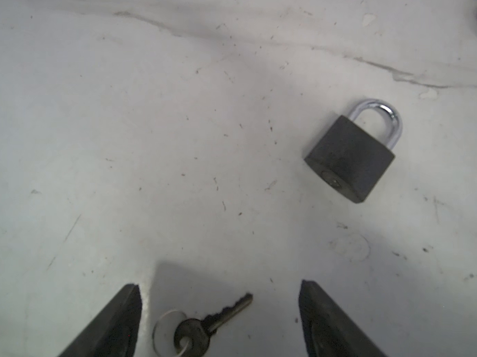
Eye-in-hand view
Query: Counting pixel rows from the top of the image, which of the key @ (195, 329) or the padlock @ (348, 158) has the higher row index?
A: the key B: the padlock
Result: A: the key
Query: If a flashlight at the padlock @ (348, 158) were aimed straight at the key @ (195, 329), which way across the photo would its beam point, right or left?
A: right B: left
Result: B: left
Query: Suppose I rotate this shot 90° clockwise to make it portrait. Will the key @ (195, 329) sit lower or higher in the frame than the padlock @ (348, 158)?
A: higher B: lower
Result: A: higher
